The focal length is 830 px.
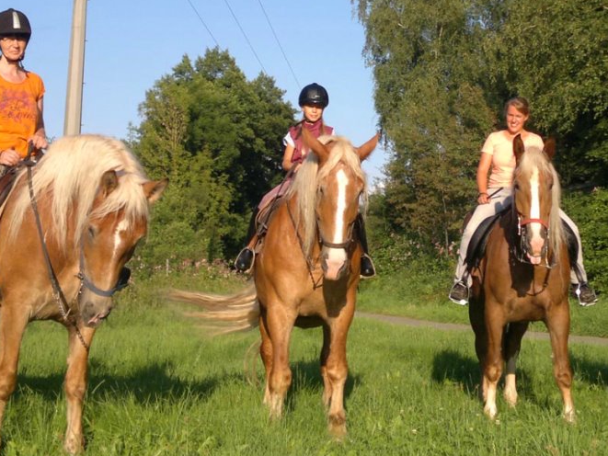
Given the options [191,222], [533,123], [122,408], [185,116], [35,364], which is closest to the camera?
[122,408]

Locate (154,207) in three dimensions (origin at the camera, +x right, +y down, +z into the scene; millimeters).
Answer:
(-4678, -650, 25781)

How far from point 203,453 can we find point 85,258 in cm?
145

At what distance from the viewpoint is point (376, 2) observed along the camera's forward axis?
4170cm

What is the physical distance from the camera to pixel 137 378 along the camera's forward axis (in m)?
8.79

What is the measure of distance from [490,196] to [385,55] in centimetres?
3486

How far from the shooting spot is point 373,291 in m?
29.3

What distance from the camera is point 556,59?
28.0m

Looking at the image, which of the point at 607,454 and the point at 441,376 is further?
the point at 441,376

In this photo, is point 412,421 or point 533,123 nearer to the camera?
point 412,421

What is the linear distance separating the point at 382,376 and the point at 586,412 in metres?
2.66

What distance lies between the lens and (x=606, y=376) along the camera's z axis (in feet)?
33.0

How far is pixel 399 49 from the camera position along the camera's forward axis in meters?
41.2

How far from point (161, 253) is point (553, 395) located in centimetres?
1463

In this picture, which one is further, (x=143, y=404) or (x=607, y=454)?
(x=143, y=404)

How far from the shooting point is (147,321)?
1598 centimetres

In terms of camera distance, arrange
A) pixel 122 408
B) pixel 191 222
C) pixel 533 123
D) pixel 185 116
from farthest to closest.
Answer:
1. pixel 185 116
2. pixel 191 222
3. pixel 533 123
4. pixel 122 408

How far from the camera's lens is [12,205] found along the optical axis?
18.9 feet

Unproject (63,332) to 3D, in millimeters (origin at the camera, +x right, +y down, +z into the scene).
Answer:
(-3939, 1707, 13334)

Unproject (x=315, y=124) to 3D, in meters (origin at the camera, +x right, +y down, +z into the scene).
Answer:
(0.10, -0.99, 7.96)

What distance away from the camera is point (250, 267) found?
302 inches

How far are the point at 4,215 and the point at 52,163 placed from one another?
0.57m

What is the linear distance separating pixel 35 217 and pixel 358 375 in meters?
5.10
